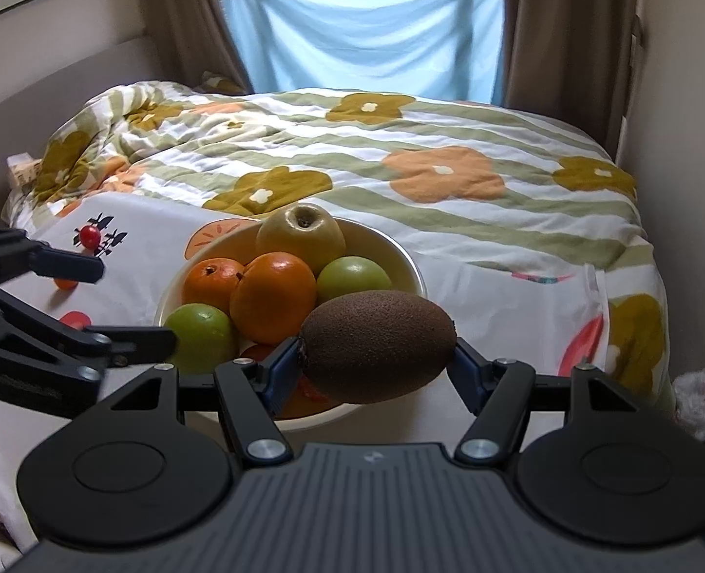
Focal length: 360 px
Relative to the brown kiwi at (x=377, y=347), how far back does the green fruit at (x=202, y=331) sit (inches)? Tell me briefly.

About 3.3 in further away.

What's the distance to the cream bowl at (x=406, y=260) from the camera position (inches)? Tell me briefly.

Roughly 10.7 in.

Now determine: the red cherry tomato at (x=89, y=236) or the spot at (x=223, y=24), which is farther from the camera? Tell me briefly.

The spot at (x=223, y=24), by depth.

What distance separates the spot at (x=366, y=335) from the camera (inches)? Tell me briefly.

Maybe 4.8 in.

